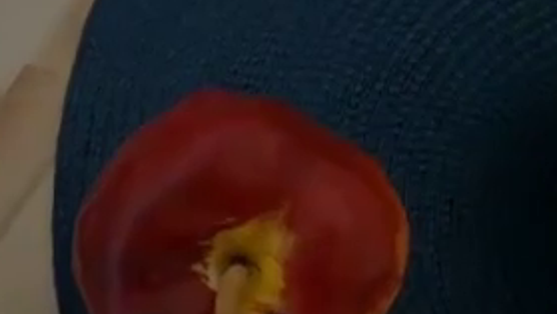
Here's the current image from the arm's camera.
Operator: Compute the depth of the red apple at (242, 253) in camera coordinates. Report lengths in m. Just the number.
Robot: 0.122
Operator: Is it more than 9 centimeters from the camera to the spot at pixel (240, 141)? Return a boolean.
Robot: True
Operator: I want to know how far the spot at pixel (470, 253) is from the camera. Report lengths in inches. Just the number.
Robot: 8.6
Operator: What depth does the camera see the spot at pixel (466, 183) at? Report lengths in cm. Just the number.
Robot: 22.1
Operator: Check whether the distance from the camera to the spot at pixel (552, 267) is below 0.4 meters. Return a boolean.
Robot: True
